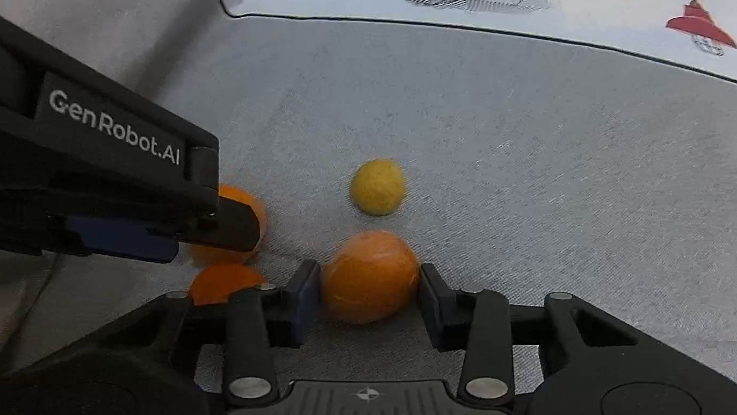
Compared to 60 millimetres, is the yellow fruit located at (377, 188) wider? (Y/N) N.
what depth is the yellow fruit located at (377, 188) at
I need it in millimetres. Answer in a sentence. The camera is separated from the yellow fruit located at (377, 188) by 188 millimetres.
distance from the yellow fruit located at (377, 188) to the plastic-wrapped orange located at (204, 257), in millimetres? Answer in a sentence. The direct distance between the yellow fruit located at (377, 188) and the plastic-wrapped orange located at (204, 257) works out to 88 millimetres.
